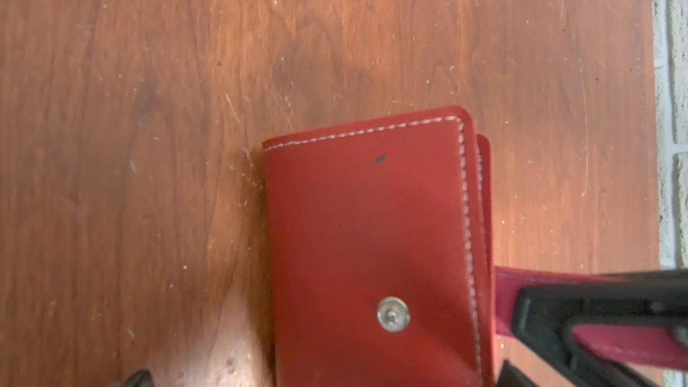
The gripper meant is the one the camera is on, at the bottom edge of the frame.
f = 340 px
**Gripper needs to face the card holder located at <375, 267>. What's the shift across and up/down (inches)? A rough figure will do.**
Right: 1 inch / up: 1 inch.

